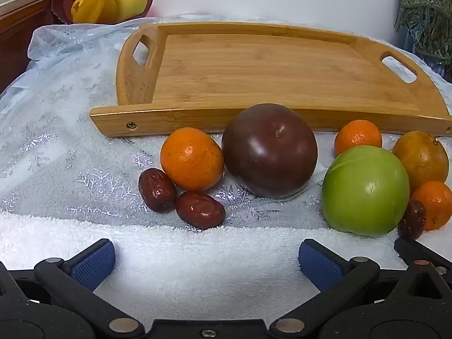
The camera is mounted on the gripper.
Prompt: depth from camera for the bamboo tray
[centimetres]
Response: 28.7 centimetres.

Prompt: Is the dark purple fruit at <270, 148> small enough across to fit a 10 centimetres opening?
Response: Yes.

Prompt: Say the depth of the white towel at <229, 271>. [centimetres]
Response: 14.0 centimetres.

